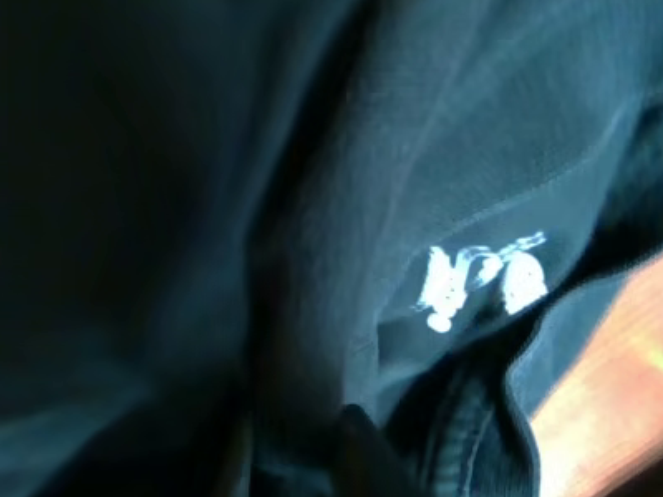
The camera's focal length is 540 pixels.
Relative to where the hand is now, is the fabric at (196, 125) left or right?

left

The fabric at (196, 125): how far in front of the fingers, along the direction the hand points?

approximately 3.6cm

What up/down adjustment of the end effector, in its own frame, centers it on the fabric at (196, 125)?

up 4.4cm

